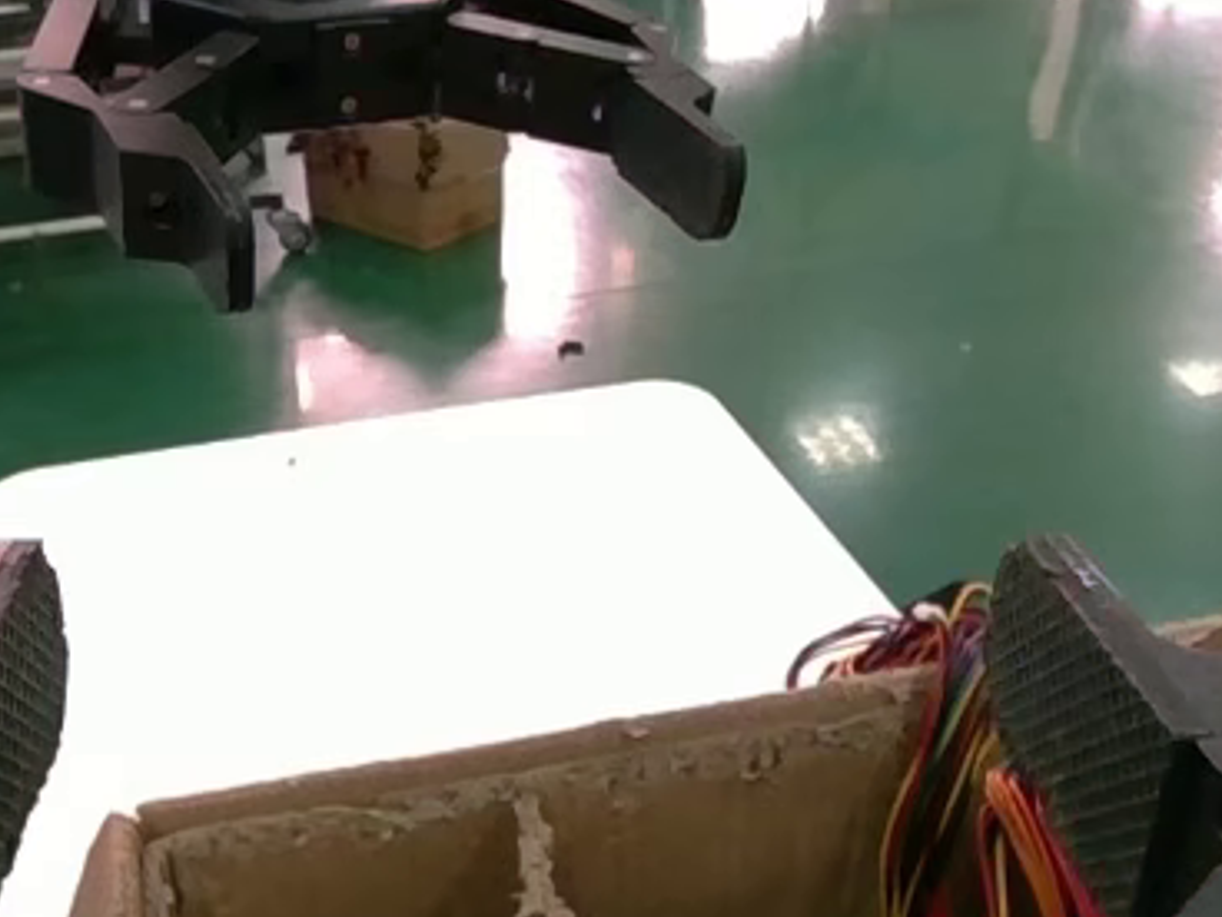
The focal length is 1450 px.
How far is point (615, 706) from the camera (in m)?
0.85
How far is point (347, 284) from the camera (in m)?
3.14
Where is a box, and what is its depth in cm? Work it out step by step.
Location: (400, 174)
Endpoints: (310, 184), (499, 184)
Size in pixels = 499 - 310 = 189 px
Physical size: about 44.8 cm
Distance = focal length * physical size / size in pixels = 1450 * 44.8 / 189 = 343.7 cm
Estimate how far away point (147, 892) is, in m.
0.39
